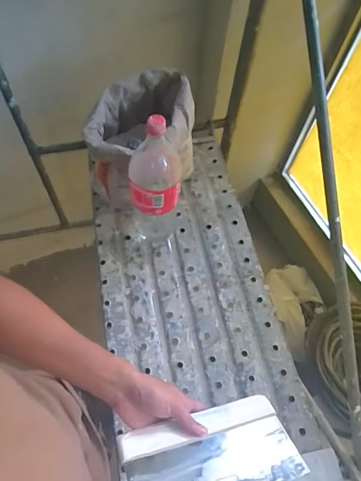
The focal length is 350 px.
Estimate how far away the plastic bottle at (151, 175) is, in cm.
72.4
